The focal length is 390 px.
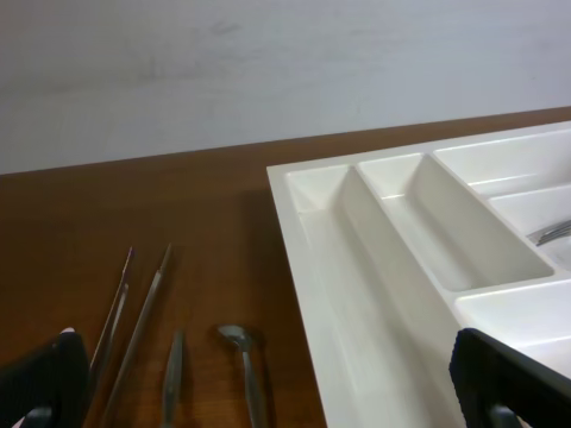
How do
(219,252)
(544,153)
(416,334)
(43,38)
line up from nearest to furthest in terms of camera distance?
(416,334) → (219,252) → (544,153) → (43,38)

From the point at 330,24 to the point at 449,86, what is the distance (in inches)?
8.13

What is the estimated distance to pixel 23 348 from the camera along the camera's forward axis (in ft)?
0.997

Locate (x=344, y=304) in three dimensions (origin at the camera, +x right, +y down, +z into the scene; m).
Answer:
(0.048, 0.075, 0.318)

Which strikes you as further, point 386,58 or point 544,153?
point 386,58

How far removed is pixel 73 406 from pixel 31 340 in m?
0.284

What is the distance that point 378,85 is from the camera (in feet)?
1.912

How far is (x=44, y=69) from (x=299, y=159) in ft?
1.248

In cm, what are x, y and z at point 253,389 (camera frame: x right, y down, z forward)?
(-2.1, 11.9, 25.9)

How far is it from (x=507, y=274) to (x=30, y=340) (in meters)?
0.389

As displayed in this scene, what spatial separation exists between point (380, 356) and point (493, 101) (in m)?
0.504

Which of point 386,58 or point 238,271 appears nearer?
point 238,271

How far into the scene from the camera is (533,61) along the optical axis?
58.5 centimetres

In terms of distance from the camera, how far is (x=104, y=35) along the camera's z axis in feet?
1.692

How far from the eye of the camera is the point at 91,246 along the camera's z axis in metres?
0.416

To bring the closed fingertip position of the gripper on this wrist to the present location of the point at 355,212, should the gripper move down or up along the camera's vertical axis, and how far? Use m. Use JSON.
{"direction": "up", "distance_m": 0.036}

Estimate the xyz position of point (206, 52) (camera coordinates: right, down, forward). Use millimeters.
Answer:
(-112, -227, 539)

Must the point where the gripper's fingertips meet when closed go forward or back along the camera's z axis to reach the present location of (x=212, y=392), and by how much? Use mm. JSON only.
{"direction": "forward", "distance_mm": 165}

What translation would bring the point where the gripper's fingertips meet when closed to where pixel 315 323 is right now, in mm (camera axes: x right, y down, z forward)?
(23, 35, 146)

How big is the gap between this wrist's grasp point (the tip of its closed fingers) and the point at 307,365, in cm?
19.3

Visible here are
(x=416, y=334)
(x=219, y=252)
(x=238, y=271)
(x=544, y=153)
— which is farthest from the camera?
(x=544, y=153)

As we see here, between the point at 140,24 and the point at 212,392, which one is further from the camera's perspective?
the point at 140,24

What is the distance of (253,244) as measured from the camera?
1.292 ft

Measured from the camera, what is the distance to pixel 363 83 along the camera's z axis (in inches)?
22.83

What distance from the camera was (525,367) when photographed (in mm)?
72

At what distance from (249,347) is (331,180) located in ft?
0.673

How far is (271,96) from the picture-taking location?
0.578 m
